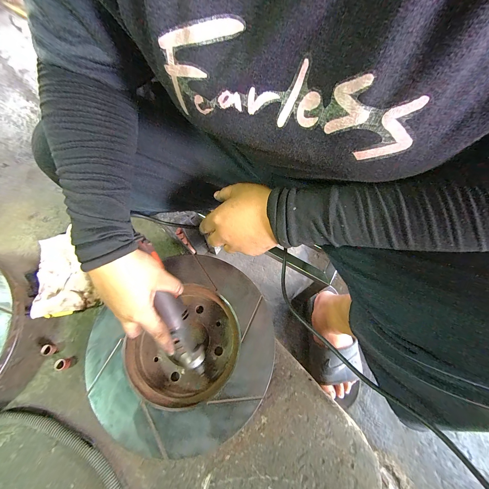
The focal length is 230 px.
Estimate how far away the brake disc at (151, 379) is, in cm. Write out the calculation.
Opposite edges: (179, 255), (179, 459)
Real span: about 29.9 cm
Apparent span = 459 - 255 = 204 px
Distance = focal length * real span / apparent span = 230 * 29.9 / 204 = 33.7 cm
